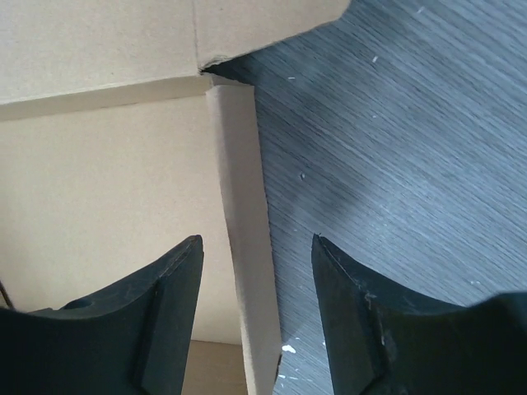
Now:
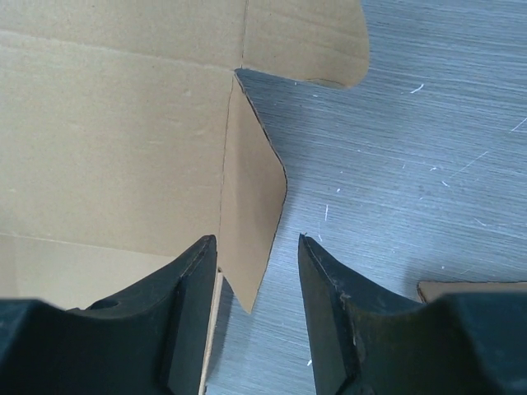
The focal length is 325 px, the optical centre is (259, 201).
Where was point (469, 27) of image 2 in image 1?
out of view
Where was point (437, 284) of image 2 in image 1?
out of view
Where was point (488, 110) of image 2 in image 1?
out of view
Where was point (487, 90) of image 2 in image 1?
out of view
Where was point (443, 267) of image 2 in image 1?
out of view
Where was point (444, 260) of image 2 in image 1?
out of view
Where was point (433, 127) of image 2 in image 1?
out of view
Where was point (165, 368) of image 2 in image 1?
on the gripper
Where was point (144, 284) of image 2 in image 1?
on the gripper
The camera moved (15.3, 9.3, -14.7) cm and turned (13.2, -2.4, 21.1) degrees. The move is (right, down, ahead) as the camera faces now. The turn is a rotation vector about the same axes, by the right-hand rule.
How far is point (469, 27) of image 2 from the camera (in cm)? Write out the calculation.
Match in image 1: out of view, so can't triangulate
Estimated depth ≈ 26.6 cm
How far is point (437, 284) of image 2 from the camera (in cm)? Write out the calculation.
Match in image 1: out of view, so can't triangulate
Estimated depth ≈ 30.9 cm
